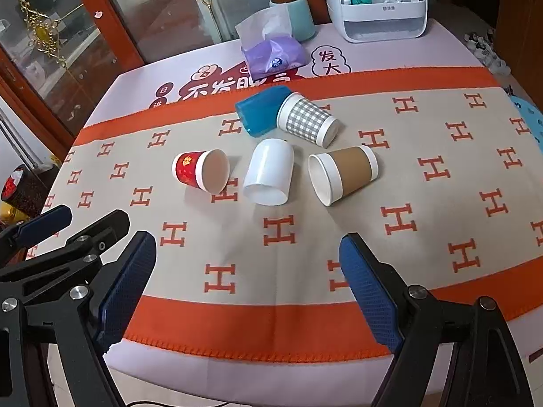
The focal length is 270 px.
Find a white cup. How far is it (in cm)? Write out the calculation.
Pixel: (269, 171)
Endpoints: (262, 205), (276, 138)
Apparent size = sqrt((276 - 262)**2 + (205 - 138)**2) = 68 px
True size ~ 10.5 cm
Distance = focal length * true size / apparent size = 270 * 10.5 / 68 = 41.7 cm
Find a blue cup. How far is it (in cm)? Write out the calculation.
Pixel: (260, 114)
Endpoints: (259, 92), (276, 127)
Apparent size = sqrt((276 - 259)**2 + (127 - 92)**2) = 39 px
True size ~ 7.4 cm
Distance = focal length * true size / apparent size = 270 * 7.4 / 39 = 51.2 cm
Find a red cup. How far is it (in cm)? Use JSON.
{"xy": [201, 165], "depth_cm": 41.2}
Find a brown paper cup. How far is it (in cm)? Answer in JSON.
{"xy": [344, 173], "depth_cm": 34.6}
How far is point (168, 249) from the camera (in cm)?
42.0
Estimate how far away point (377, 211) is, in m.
0.359
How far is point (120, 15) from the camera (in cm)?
76.4
